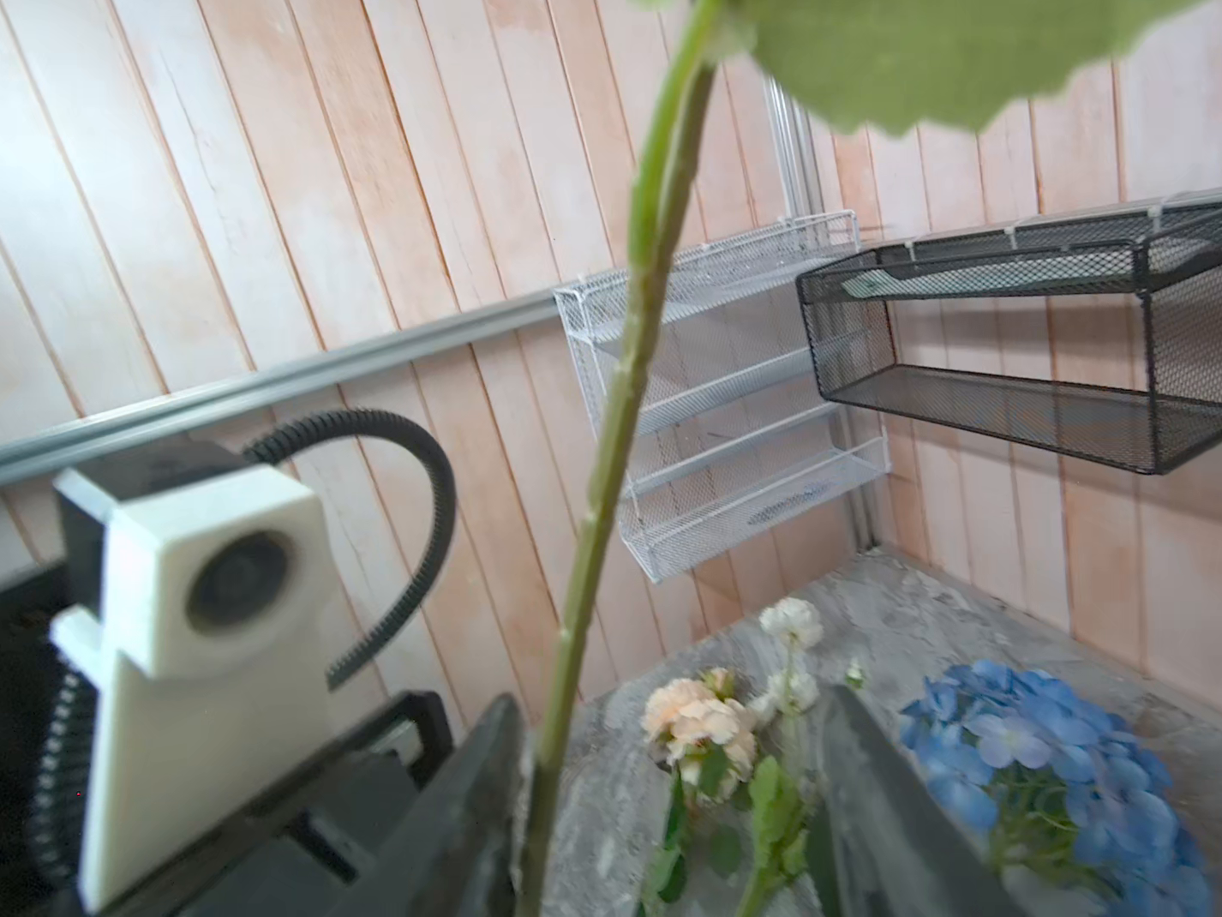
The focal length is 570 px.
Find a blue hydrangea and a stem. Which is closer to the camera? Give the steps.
Blue hydrangea: at (1036, 764), depth ~ 32.8 cm
Stem: at (665, 176), depth ~ 5.4 cm
Compare the depths: 5.4 < 32.8
Closer: stem
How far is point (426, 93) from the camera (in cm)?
61.0
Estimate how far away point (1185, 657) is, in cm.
49.5
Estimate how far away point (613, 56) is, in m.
0.67
